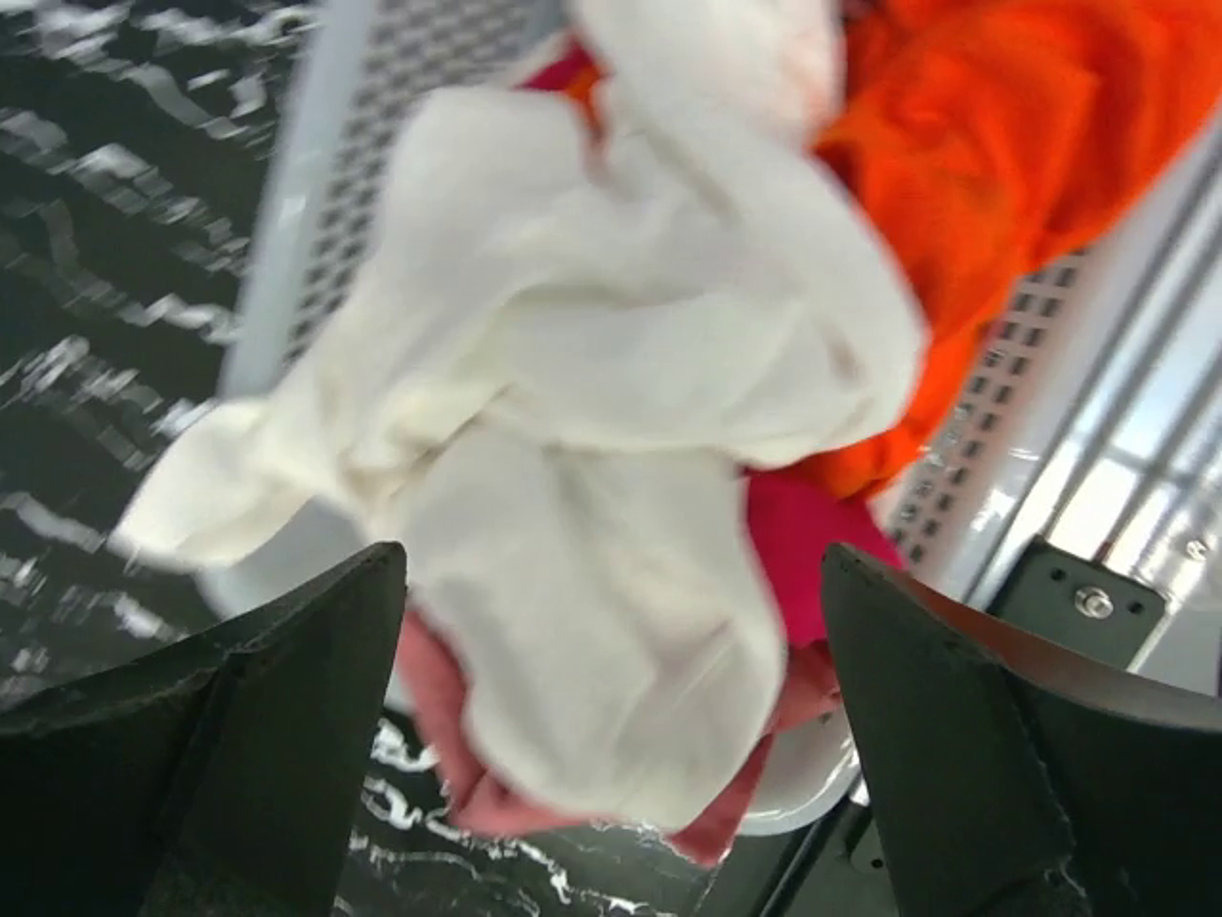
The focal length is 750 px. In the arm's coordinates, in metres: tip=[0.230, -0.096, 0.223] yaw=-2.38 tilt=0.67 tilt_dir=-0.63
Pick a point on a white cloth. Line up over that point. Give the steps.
White cloth: at (579, 329)
Spot straight below the gripper: (636, 506)
Gap right in the image ~ -0.015 m
Gap up in the image ~ 0.043 m
Image right, in the arm's axes = (cos(yaw), sin(yaw)) = (cos(-2.38), sin(-2.38)) = (-0.724, -0.690)
Image up, in the arm's axes = (-sin(yaw), cos(yaw)) = (0.690, -0.724)
Move = gap right * image right + gap up * image up = -0.015 * (-0.724, -0.690) + 0.043 * (0.690, -0.724) = (0.041, -0.021) m
Goal = tip + move = (0.230, -0.096) + (0.041, -0.021) = (0.271, -0.117) m
Length of the move = sqrt(0.041**2 + (-0.021)**2) = 0.046 m
Lined up to begin with (within 0.02 m)? 0.046 >= 0.02, so no
